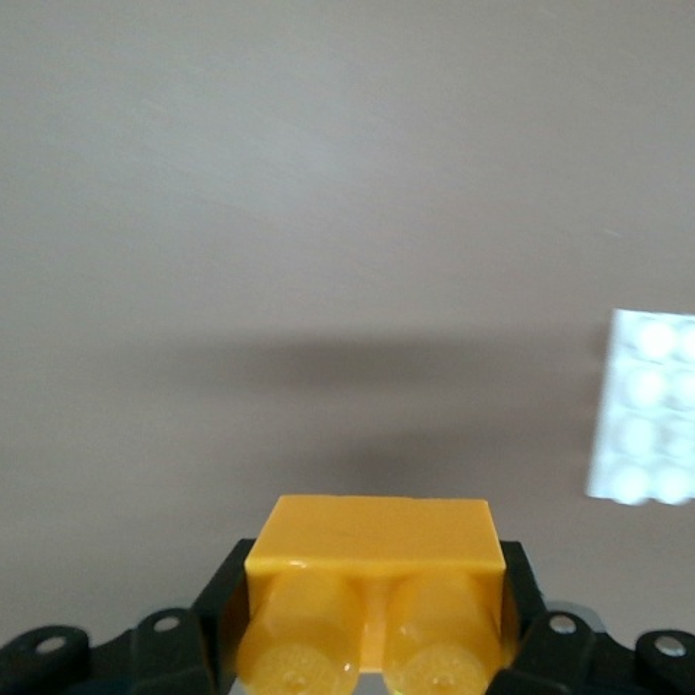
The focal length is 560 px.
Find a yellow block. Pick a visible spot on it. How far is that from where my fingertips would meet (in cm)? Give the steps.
Where the fingertips would meet: pixel (380, 566), depth ≈ 16.4 cm
Yellow block: pixel (384, 585), depth ≈ 13.1 cm
Ahead = object depth − fingertip depth = 13.1 − 16.4 = -3.3 cm
Right of the fingertips ≈ 0.3 cm
Down from the fingertips ≈ -0.8 cm
Total distance = √(ahead² + right² + down²) = √((-3.3)² + 0.3² + (-0.8)²) = 3.4 cm
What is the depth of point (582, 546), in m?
0.388
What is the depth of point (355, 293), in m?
0.328
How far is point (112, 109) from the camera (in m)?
0.287
